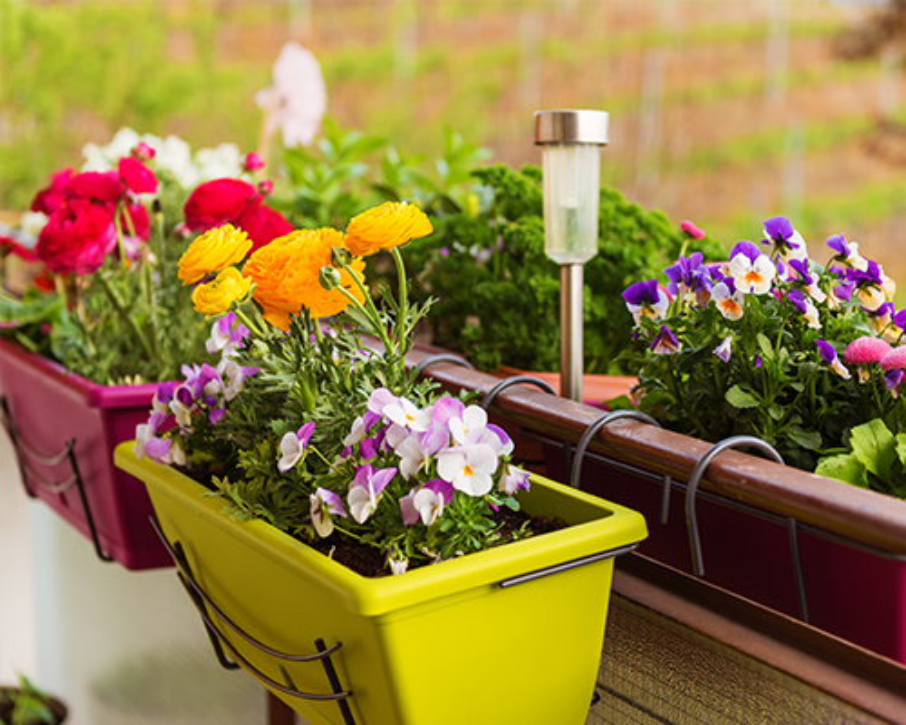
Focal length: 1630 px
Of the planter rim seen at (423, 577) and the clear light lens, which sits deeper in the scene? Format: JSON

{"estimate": "clear light lens"}

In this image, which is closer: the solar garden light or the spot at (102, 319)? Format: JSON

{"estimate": "solar garden light"}

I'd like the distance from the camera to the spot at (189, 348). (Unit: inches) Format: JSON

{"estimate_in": 56.5}

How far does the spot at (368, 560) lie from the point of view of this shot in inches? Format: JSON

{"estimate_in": 37.5}

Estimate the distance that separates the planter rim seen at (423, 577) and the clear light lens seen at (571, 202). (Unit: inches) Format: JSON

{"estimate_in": 14.3}

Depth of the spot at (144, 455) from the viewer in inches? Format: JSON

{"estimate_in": 43.4}

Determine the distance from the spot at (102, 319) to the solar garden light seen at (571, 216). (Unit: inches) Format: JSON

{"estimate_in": 19.9}

